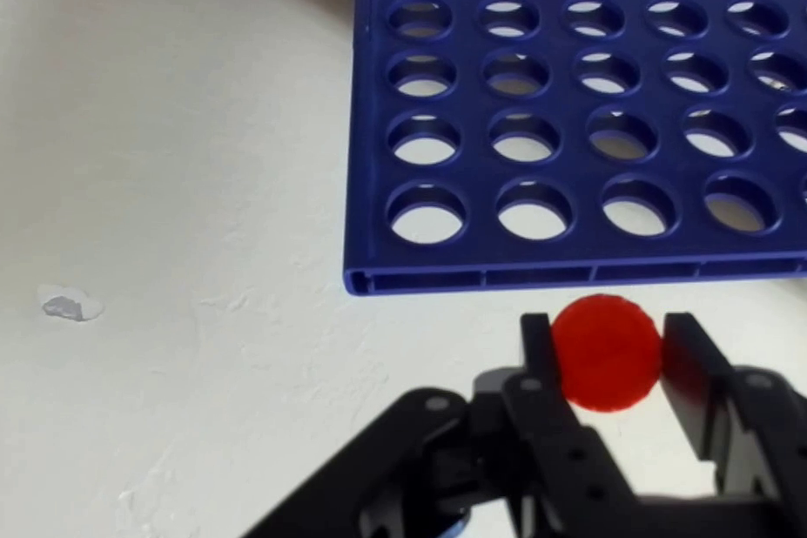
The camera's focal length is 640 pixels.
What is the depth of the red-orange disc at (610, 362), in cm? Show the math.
Physical span ≈ 3.0 cm
Edges: (598, 294), (620, 410)
Apparent span = √((620 - 598)² + (410 - 294)²) = 118 px
Distance = focal length · physical span / apparent span = 640 · 3.0 / 118 = 16.3 cm
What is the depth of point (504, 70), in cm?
24.7
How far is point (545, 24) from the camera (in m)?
0.253
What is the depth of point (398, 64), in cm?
23.9
